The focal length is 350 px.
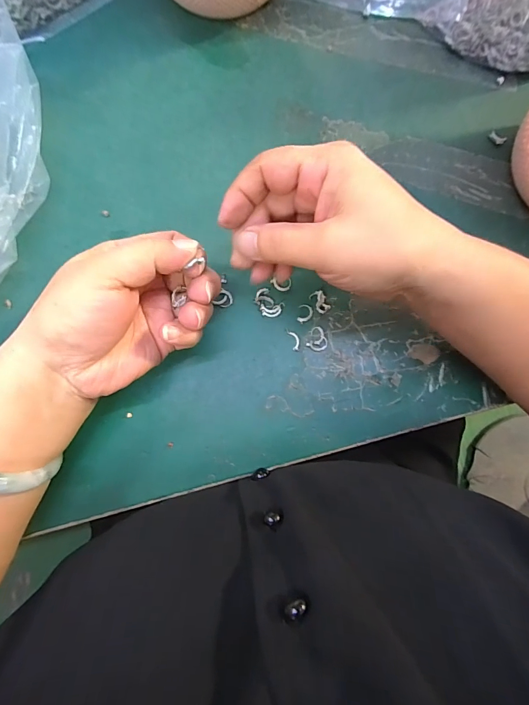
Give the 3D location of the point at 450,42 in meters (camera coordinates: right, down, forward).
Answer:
(0.151, -0.251, 0.287)

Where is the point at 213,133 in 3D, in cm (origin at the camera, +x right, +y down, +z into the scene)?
(-4.0, -17.5, 28.1)

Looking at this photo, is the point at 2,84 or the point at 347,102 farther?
the point at 347,102

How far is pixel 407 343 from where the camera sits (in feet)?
0.830

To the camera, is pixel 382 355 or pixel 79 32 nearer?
pixel 382 355

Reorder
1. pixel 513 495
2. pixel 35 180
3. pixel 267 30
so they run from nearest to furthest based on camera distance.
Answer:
pixel 35 180
pixel 267 30
pixel 513 495

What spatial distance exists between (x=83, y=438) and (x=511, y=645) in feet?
0.797

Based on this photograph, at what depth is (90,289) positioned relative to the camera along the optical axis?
0.165 metres

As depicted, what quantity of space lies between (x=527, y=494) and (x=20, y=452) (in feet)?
3.666

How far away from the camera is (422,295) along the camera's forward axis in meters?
0.188

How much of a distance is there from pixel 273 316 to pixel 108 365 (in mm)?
115

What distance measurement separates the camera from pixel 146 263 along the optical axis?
7.02 inches

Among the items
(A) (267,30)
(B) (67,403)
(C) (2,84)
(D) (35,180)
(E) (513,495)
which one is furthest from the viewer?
(E) (513,495)

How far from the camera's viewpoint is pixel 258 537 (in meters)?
0.179

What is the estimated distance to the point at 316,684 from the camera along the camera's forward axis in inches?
4.86

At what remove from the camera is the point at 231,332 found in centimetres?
25.1

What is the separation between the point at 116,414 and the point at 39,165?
194 millimetres

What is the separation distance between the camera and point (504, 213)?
271mm

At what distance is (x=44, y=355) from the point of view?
0.171 metres

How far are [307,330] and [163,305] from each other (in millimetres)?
101

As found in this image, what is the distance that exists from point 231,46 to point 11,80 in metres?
0.168

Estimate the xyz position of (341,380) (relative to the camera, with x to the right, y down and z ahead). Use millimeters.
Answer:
(54, 20, 248)

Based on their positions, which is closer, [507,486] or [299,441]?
[299,441]
